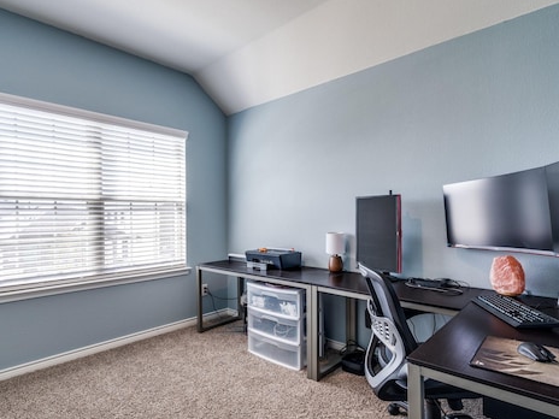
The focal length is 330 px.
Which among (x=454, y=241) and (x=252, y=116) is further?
(x=252, y=116)

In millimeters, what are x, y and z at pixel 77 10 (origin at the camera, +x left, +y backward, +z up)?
(1485, -2287, 1462)

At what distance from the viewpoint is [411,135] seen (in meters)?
2.52

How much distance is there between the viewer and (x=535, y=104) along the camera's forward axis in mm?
2075

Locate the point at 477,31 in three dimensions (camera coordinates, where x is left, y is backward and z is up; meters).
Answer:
(-1.27, -2.25, 1.15)

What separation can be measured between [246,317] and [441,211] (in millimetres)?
2065

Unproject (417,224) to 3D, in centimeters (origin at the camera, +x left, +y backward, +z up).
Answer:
(-100, -249, -11)

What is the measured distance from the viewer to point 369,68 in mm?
2704

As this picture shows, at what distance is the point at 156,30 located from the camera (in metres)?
2.61

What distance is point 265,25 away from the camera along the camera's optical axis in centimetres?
266

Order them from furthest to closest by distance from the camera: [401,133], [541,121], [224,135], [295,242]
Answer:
[224,135], [295,242], [401,133], [541,121]

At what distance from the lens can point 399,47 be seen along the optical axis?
2492 mm

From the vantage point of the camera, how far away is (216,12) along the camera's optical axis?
2.45 metres

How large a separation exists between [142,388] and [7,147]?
1.98 meters

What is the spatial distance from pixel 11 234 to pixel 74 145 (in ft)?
2.76

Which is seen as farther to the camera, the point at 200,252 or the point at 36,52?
the point at 200,252

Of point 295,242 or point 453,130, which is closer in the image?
point 453,130

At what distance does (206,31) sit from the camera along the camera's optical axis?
2690 mm

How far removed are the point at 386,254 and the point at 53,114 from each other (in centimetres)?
276

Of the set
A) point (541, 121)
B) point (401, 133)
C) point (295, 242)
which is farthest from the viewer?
point (295, 242)

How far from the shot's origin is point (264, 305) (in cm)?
268

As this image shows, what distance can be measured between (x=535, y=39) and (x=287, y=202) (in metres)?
2.07

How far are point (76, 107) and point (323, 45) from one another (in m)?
2.08
